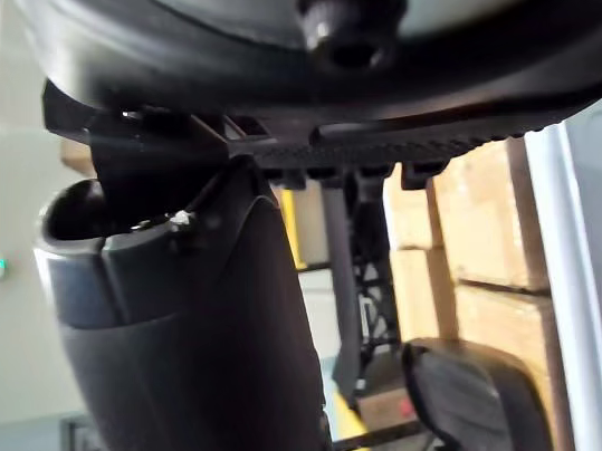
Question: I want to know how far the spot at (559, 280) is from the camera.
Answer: 0.272 m

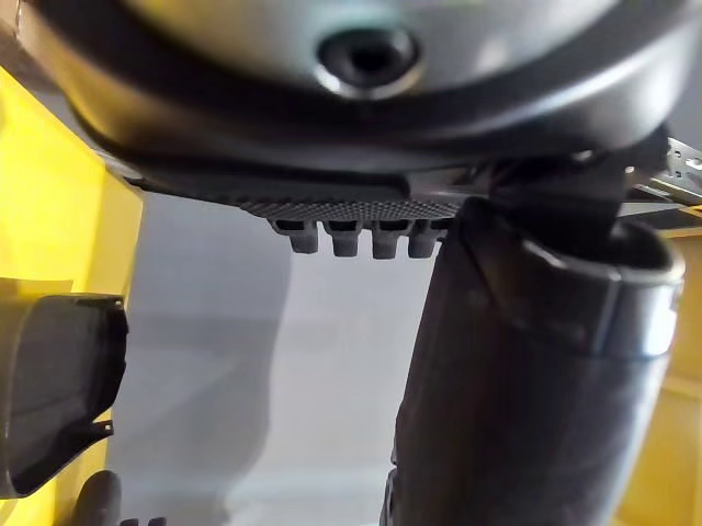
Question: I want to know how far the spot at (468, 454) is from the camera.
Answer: 0.054 m

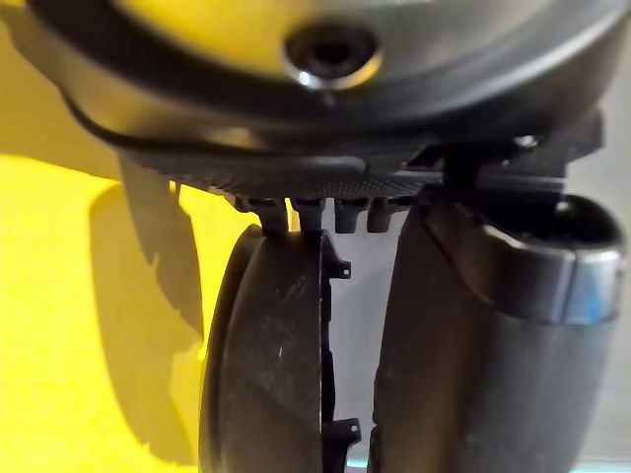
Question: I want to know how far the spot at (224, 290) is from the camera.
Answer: 0.124 m

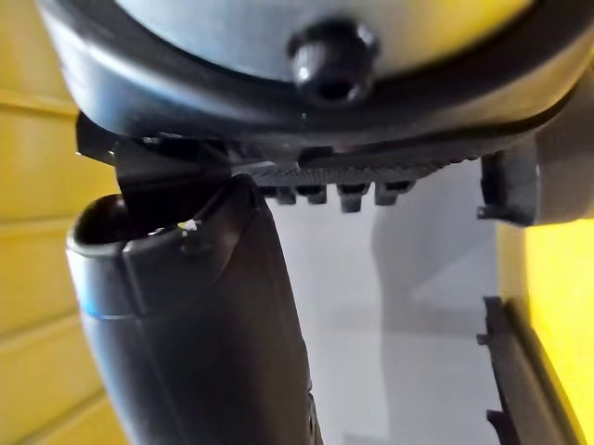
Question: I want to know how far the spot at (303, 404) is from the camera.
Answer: 0.080 m

